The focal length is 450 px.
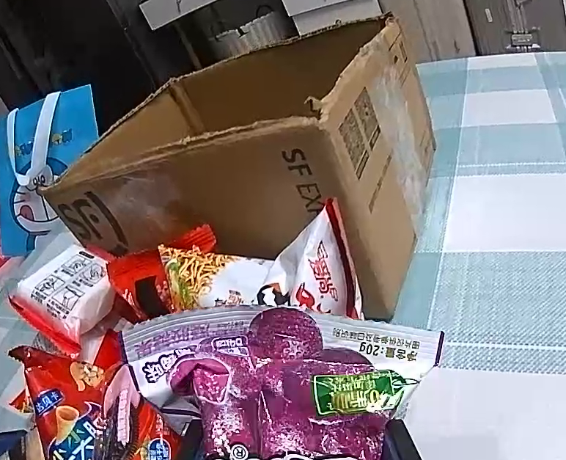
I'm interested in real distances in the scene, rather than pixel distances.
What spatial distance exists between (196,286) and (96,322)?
0.098 meters

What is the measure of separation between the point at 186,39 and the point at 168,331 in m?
2.577

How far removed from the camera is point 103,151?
1.065ft

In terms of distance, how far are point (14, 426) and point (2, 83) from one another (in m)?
3.604

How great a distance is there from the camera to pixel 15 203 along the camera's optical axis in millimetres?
742

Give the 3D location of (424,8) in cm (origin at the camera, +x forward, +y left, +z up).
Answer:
(173.7, -58.9, 99.5)

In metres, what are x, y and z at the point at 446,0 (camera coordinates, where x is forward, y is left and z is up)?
(1.664, -0.669, 1.015)

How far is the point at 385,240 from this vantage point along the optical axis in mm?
209

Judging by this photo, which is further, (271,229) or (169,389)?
(271,229)

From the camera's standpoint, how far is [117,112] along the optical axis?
8.714 ft

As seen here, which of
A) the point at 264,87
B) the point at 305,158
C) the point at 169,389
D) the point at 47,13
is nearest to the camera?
the point at 169,389

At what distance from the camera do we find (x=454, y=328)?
7.96 inches

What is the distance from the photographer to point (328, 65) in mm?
319

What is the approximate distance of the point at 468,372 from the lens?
0.180 m

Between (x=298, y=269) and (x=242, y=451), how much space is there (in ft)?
0.246

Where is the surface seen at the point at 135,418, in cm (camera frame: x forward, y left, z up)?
(13.3, 4.9, -6.0)

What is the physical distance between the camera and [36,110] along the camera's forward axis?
702 millimetres

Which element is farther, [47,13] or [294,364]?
[47,13]

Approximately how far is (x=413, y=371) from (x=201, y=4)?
227.9 cm

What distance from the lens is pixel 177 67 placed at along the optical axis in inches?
97.55

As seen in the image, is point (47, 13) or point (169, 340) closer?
point (169, 340)

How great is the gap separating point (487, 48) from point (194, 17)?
5.027 feet

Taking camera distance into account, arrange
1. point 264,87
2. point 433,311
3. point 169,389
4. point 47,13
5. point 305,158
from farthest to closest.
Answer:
point 47,13
point 264,87
point 433,311
point 305,158
point 169,389
